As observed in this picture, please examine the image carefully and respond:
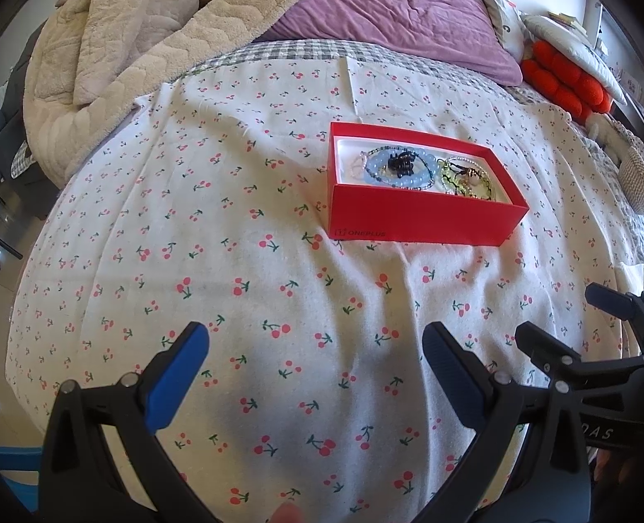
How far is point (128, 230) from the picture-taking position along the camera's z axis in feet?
0.674

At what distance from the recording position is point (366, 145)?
0.697 ft

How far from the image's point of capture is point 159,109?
1.029 ft

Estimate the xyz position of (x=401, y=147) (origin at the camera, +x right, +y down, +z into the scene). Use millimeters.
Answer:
(75, -107, 215)

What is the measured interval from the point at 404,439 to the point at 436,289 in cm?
11.6

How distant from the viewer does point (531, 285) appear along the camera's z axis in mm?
182

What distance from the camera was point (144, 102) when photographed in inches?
12.25

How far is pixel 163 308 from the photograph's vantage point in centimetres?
16.7

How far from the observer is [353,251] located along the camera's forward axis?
203mm

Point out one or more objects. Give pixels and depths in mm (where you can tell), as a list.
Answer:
- green bead bracelet (466,181)
- red box (424,218): 183 mm
- blue bead bracelet (393,172)

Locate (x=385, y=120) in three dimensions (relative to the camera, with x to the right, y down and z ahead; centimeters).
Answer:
(8.5, -18.2, 28.8)

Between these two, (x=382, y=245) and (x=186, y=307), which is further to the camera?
(x=382, y=245)

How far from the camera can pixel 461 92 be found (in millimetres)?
334

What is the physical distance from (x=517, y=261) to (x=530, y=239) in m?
0.062

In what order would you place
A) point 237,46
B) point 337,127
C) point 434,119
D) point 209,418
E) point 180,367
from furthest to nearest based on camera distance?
point 237,46 > point 434,119 > point 337,127 > point 209,418 > point 180,367

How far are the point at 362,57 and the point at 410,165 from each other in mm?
322

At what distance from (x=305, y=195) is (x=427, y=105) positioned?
0.288 meters

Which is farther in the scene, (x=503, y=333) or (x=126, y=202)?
(x=126, y=202)
